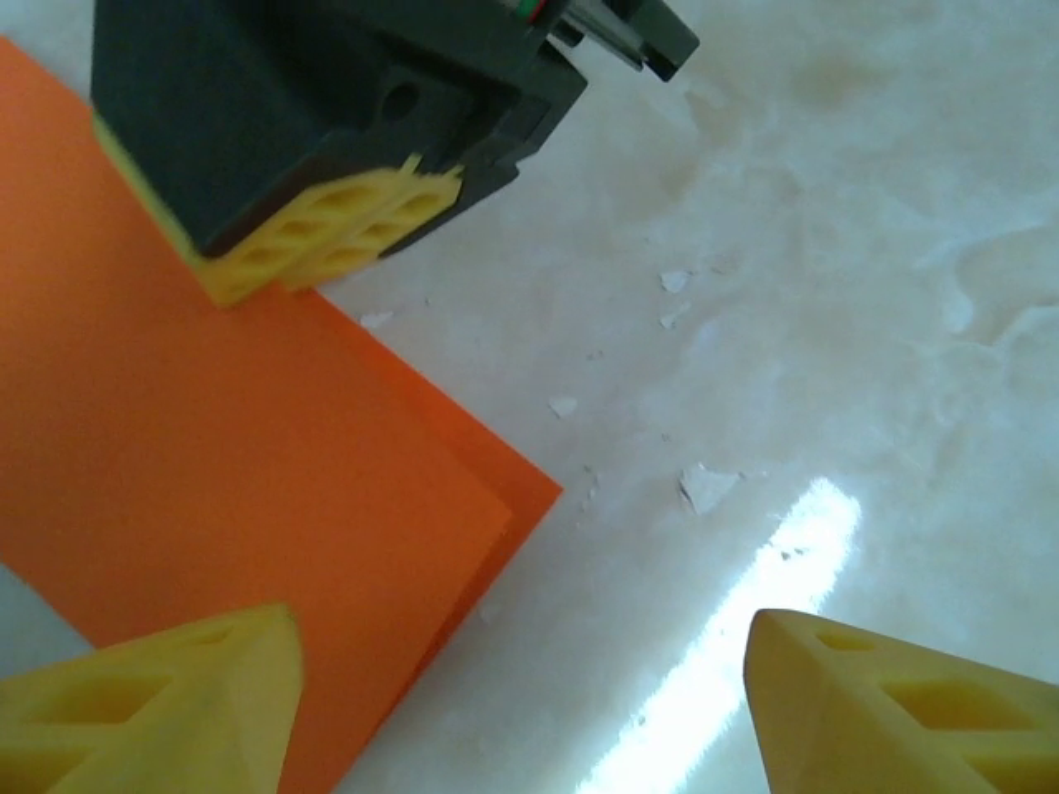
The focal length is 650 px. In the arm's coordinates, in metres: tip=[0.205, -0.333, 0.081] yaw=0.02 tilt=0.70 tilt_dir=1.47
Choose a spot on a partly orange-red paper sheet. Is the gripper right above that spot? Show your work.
Partly orange-red paper sheet: at (207, 462)
Where the gripper would land: (496, 608)
Error right in the image ~ -0.071 m
Error up in the image ~ 0.034 m
Image right, in the arm's axes = (cos(yaw), sin(yaw)) = (cos(0.02), sin(0.02)) = (1.000, 0.020)
Image up, in the arm's axes = (-sin(yaw), cos(yaw)) = (-0.020, 1.000)
Move = error right * image right + error up * image up = -0.071 * (1.000, 0.020) + 0.034 * (-0.020, 1.000) = (-0.072, 0.033) m
Target = tip + move = (0.205, -0.333) + (-0.072, 0.033) = (0.133, -0.300) m
Distance to move = sqrt((-0.072)**2 + 0.033**2) = 0.079 m
Lined up (within 0.02 m)? 0.079 >= 0.02, so no
